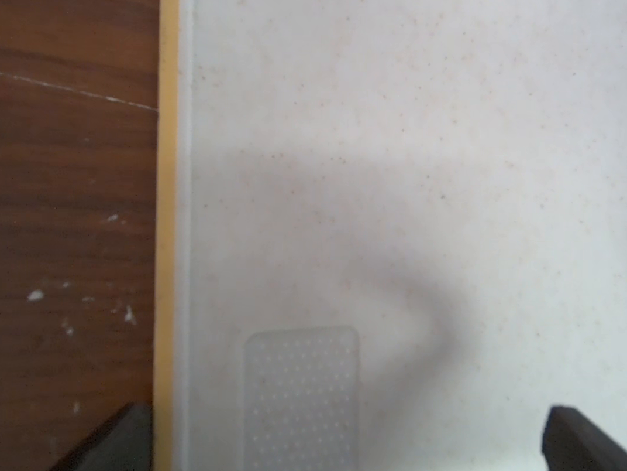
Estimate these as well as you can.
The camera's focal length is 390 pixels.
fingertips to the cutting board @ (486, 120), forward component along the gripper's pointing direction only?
roughly 56 millimetres
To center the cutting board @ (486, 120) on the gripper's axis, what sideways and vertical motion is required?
43 millimetres to the right, then 48 millimetres up
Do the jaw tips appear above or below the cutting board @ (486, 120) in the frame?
below
